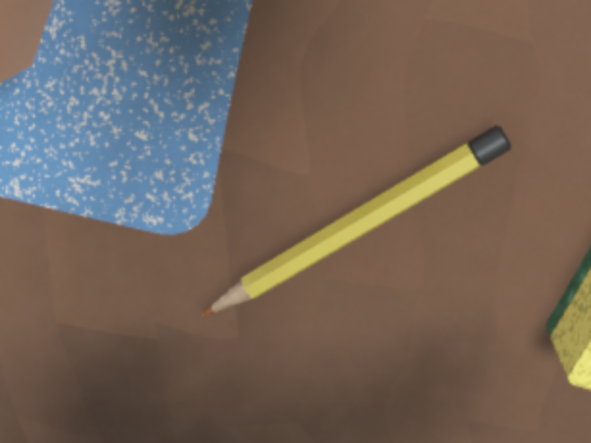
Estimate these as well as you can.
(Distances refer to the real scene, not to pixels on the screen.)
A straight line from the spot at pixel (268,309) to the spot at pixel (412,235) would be 5 centimeters long.
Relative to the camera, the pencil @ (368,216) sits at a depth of 19 centimeters.
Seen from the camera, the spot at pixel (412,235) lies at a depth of 20 centimeters.
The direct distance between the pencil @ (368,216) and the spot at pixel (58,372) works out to 13 centimeters.
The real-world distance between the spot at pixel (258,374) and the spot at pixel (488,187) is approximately 10 centimeters.
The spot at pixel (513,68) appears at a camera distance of 18 centimeters.
